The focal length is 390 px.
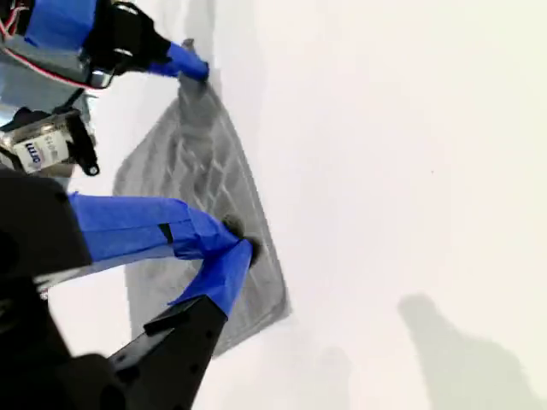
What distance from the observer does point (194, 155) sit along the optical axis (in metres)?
0.39

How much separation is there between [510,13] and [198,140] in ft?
0.93

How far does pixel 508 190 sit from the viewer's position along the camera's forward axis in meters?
0.17

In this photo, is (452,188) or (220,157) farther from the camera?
(220,157)

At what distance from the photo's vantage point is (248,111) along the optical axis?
33.1 centimetres

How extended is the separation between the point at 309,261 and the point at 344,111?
103 mm

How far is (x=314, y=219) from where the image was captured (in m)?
0.26

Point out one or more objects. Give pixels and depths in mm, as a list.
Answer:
- towel [197,188]: 384 mm

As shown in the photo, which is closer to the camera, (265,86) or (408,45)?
(408,45)

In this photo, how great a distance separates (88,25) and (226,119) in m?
0.13

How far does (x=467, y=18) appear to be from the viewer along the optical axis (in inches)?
7.53

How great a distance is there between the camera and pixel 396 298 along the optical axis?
214 mm

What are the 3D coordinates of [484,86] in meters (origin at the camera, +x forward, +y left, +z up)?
(0.183, -0.098, 0.056)

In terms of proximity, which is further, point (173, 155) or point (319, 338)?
point (173, 155)

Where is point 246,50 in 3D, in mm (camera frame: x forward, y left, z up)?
(340, 26, 135)

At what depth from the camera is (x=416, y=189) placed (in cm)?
20.7

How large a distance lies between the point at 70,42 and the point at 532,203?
34.1 centimetres

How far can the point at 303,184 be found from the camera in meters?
0.27
